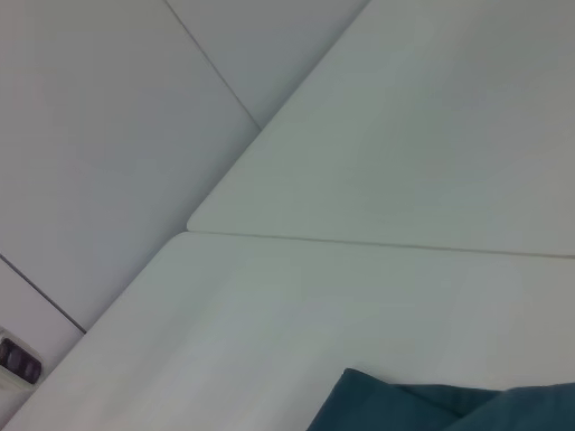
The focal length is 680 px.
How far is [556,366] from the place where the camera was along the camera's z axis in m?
0.410

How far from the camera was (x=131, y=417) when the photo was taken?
2.085 feet

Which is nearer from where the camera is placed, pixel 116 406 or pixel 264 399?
pixel 264 399

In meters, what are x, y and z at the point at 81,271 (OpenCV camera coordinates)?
(-0.253, 0.069, 0.831)

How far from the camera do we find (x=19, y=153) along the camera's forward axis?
30.33 inches

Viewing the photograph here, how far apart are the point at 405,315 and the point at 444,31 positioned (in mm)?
470

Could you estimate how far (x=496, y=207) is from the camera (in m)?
0.551

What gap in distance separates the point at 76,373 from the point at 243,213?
263 millimetres

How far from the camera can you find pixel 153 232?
887 mm

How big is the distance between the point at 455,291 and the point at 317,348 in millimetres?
121

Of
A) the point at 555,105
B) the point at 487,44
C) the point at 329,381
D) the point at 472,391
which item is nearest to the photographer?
the point at 472,391

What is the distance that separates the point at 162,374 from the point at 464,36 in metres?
0.521

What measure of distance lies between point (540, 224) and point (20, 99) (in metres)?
0.568

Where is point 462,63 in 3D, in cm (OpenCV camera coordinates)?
(19.6, -17.1, 76.8)

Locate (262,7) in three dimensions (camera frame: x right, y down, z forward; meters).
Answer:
(-0.036, -0.296, 0.966)

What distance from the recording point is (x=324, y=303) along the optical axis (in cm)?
58.8

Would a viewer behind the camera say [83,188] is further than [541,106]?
Yes

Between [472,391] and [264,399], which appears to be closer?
[472,391]

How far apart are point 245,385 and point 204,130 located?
445 mm

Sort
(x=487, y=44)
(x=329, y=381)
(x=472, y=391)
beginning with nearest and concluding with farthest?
1. (x=472, y=391)
2. (x=329, y=381)
3. (x=487, y=44)

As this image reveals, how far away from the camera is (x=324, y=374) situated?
0.521 metres

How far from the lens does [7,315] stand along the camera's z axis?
2.566 ft

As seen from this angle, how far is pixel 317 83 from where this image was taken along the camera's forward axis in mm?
987
